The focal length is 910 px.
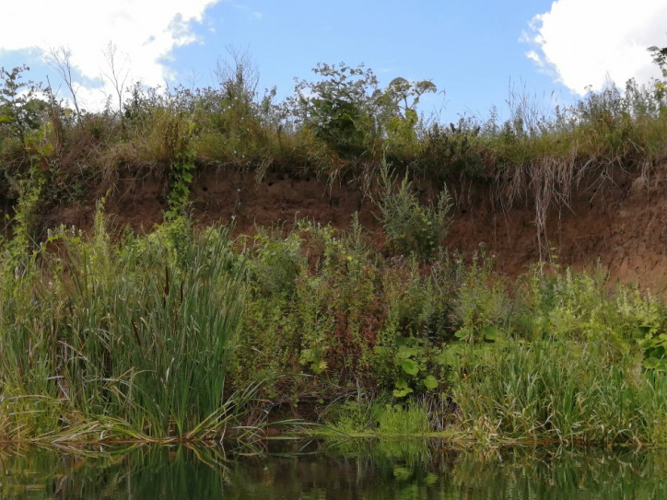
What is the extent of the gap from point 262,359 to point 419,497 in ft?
14.9

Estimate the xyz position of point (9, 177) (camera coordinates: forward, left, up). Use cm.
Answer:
(1451, 511, 114)

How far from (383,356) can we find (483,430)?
2.08 metres

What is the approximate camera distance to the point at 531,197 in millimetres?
14362

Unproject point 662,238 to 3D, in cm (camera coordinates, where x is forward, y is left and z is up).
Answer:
(1374, -503, 18)

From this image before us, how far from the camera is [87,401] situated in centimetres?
844

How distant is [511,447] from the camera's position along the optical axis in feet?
26.8

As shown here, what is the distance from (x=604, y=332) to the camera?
10.1 meters

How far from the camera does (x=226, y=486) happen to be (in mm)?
5849

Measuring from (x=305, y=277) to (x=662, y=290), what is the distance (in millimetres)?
5549

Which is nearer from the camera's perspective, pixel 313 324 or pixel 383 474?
pixel 383 474

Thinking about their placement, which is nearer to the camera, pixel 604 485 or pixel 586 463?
pixel 604 485

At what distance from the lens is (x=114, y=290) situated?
339 inches

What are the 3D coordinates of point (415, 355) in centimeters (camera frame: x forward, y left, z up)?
(1032, -94, -122)

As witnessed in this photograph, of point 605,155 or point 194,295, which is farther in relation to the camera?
point 605,155

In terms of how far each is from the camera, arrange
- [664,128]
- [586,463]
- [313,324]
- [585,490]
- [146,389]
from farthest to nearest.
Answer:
[664,128], [313,324], [146,389], [586,463], [585,490]

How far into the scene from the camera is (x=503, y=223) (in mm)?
14356

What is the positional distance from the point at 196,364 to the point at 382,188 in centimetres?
671

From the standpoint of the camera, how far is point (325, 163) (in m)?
14.5

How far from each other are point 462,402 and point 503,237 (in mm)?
6119

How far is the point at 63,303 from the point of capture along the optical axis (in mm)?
8736

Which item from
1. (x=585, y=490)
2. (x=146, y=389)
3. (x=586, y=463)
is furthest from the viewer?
(x=146, y=389)

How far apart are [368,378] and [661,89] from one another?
7.96 meters
